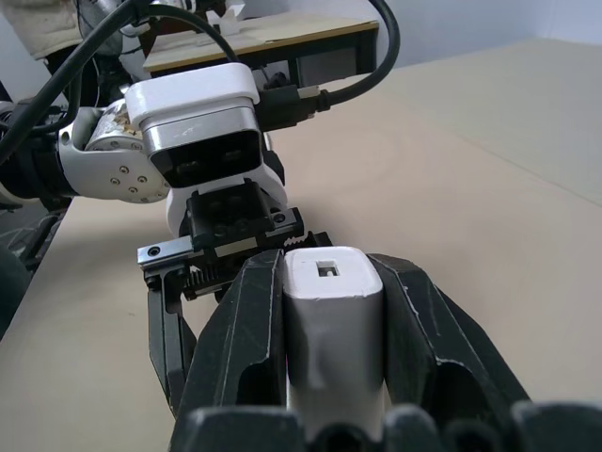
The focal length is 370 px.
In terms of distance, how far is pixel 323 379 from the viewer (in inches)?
3.12

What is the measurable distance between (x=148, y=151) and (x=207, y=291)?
0.230 feet

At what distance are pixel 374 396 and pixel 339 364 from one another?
13 millimetres

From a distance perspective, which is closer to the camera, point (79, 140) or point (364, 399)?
point (364, 399)

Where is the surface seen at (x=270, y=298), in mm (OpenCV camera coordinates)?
(-5, 14, 70)

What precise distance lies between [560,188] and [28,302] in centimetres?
38.4

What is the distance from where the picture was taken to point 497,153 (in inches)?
12.91

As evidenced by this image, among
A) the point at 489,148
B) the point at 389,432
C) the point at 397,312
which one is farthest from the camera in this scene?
the point at 489,148

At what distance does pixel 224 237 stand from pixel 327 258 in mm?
72

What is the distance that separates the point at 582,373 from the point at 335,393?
0.137 m

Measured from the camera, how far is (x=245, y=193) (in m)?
0.167

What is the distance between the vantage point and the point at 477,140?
0.355 metres

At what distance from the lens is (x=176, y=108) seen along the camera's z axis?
121mm

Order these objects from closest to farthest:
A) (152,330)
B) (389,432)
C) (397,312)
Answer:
(389,432), (397,312), (152,330)

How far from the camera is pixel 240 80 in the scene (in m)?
0.126

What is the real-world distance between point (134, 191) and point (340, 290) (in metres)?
0.206

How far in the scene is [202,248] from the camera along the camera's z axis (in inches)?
5.96

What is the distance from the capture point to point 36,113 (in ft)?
0.450

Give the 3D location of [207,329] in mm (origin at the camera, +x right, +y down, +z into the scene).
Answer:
(-15, 18, 65)

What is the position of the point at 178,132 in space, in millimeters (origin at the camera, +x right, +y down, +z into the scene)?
(-38, -31, 121)

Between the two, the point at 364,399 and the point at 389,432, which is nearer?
the point at 389,432

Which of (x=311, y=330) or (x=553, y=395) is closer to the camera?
(x=311, y=330)

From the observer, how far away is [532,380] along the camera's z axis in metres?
0.155
